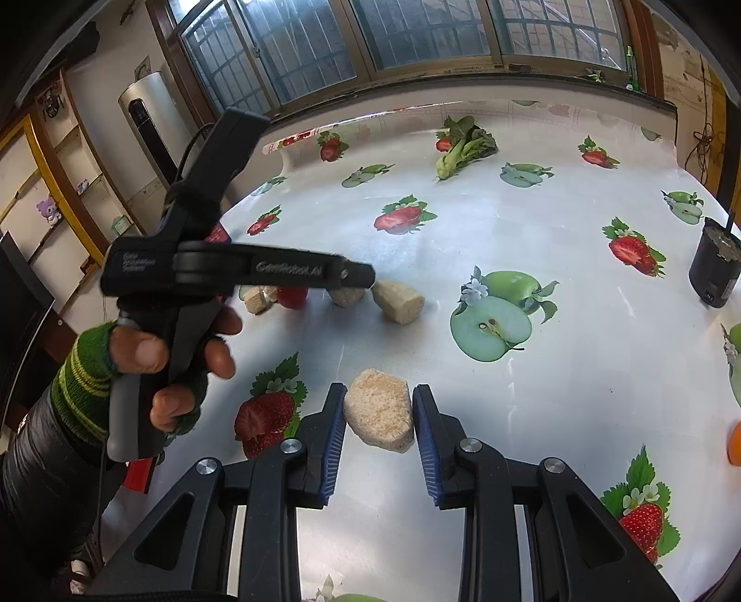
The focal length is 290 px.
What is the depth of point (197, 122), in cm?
138.8
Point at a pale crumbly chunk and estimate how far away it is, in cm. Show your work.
Location: (380, 419)
Opposite edges: (344, 399), (412, 418)
Span in the image = √((412 - 344)² + (418 - 399)²) = 71 px
Actual span ≈ 2.7 cm
Depth = focal length · actual span / span in the image = 290 · 2.7 / 71 = 11.0 cm
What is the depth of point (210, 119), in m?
1.443
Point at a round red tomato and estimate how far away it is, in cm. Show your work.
Location: (293, 297)
Opposite edges: (276, 298), (306, 298)
Span in the image = 306 - 276 = 30 px
Actual span ≈ 2.8 cm
Depth = focal length · actual span / span in the image = 290 · 2.8 / 30 = 27.1 cm
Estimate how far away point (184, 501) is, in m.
0.048
